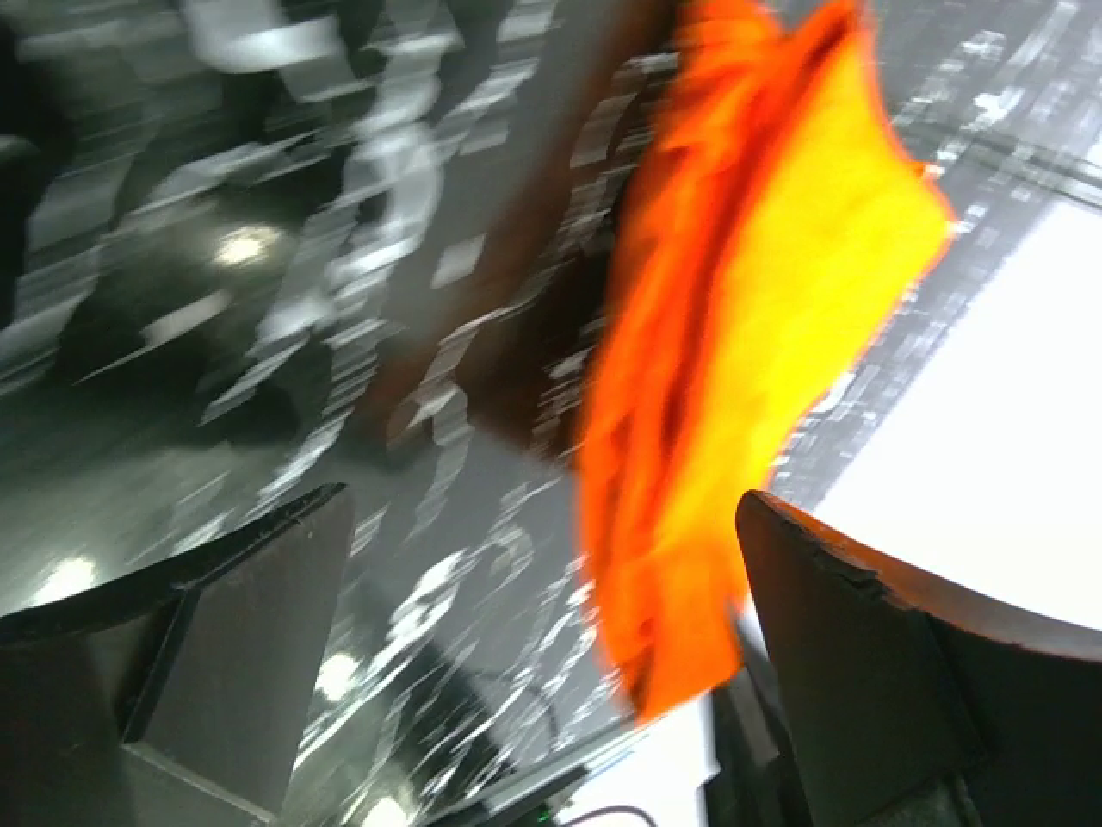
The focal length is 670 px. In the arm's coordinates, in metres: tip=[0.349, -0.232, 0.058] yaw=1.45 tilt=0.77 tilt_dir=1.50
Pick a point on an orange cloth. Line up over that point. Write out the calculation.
Orange cloth: at (725, 211)
Spot straight below the gripper: (418, 394)
Offset right in the image ≈ 0.082 m
Offset up in the image ≈ 0.032 m
Image right, in the arm's axes = (cos(yaw), sin(yaw)) = (cos(1.45), sin(1.45)) = (0.121, 0.993)
Image up, in the arm's axes = (-sin(yaw), cos(yaw)) = (-0.993, 0.121)
Move = offset right × image right + offset up × image up = 0.082 × (0.121, 0.993) + 0.032 × (-0.993, 0.121) = (-0.022, 0.085) m
Target = tip + move = (0.349, -0.232) + (-0.022, 0.085) = (0.327, -0.147) m
Length of the move = √((-0.022)² + 0.085²) = 0.088 m
Already lined up (within 0.02 m)? 0.088 ≥ 0.02, so no
